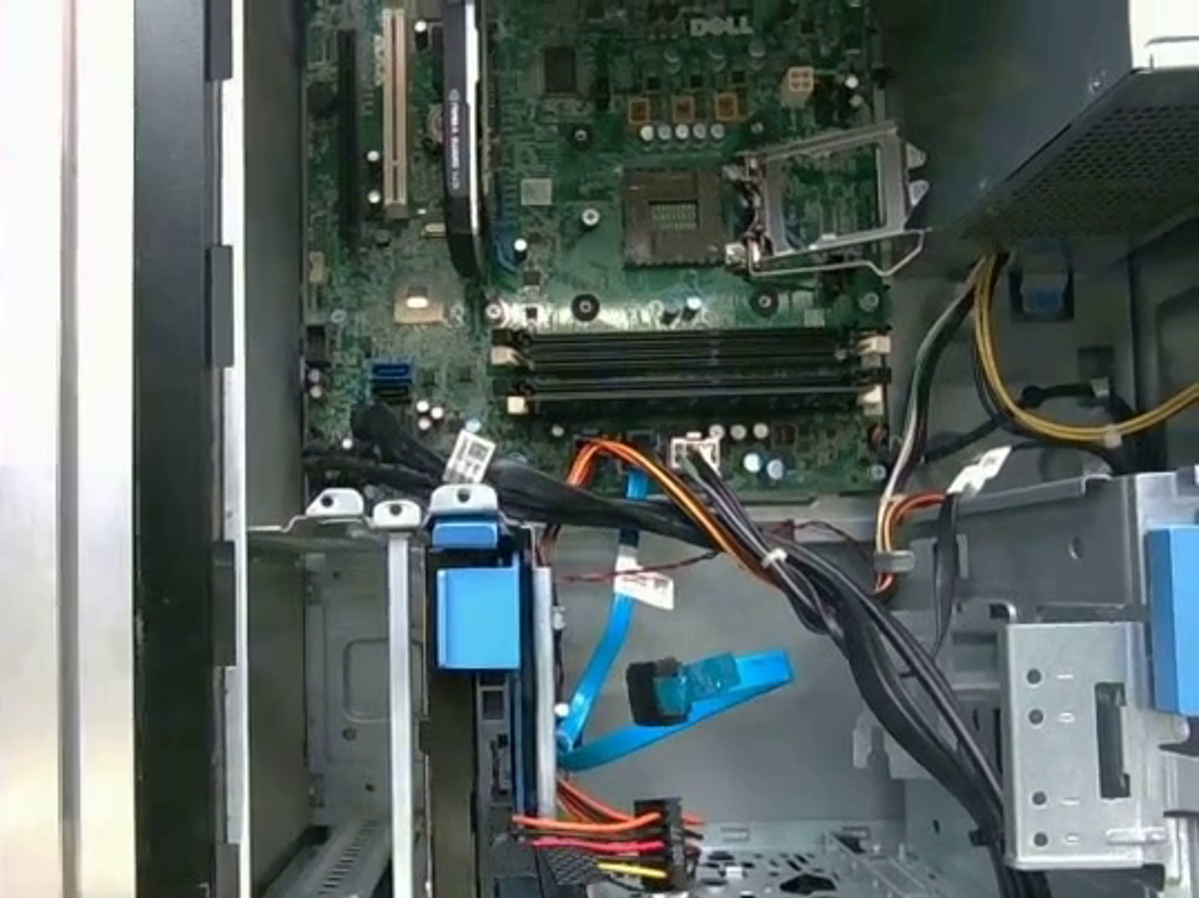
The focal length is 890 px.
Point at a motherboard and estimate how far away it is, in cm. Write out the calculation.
Pixel: (602, 217)
Endpoints: (308, 249), (903, 249)
Apparent span = 903 − 308 = 595 px
True span ≈ 24.4 cm
Depth = focal length × true span ÷ apparent span = 890 × 24.4 ÷ 595 = 36.5 cm
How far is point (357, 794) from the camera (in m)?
0.382
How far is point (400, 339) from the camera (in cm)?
37.7
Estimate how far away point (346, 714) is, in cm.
38.4
